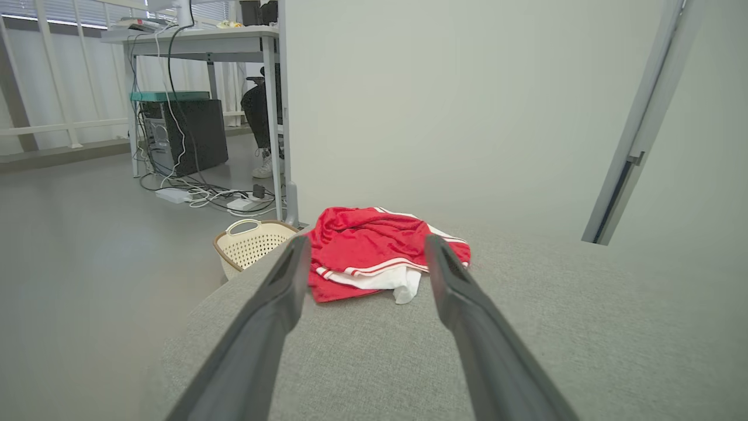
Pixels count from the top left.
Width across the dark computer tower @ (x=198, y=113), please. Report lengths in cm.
50.0 cm
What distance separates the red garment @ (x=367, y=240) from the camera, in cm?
37.6 cm
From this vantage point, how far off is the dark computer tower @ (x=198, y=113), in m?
1.795 m
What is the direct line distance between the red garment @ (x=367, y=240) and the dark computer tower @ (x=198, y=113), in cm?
194.2 cm
